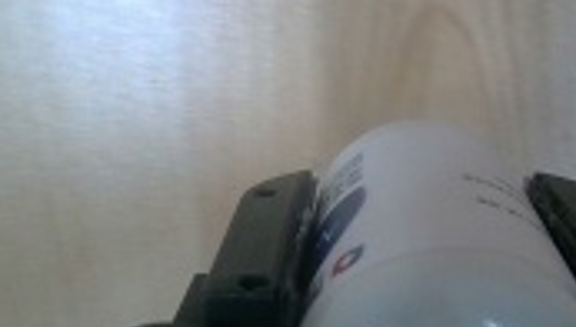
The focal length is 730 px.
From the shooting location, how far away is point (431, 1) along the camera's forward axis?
0.408 feet

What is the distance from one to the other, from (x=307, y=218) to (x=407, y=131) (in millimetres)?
18

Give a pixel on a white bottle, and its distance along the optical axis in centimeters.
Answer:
(444, 318), 6.5 centimeters

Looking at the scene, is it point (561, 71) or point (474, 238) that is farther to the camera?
point (561, 71)

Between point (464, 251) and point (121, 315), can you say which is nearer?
point (464, 251)

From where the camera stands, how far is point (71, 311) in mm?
152

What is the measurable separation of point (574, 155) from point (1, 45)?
0.106 meters

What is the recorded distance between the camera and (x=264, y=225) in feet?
0.293

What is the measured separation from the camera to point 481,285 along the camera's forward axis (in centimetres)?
6.6

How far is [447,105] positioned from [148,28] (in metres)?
0.055

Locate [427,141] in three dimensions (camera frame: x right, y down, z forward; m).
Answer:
(0.018, -0.003, 0.092)

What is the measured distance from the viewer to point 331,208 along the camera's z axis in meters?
0.090

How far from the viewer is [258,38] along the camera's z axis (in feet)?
0.423

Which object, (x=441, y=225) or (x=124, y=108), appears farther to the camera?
(x=124, y=108)

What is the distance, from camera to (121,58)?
132 millimetres

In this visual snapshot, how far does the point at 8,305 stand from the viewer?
15.3 centimetres

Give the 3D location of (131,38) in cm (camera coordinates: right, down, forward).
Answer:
(-2.7, -2.2, 13.1)

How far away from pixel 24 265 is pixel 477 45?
0.321ft
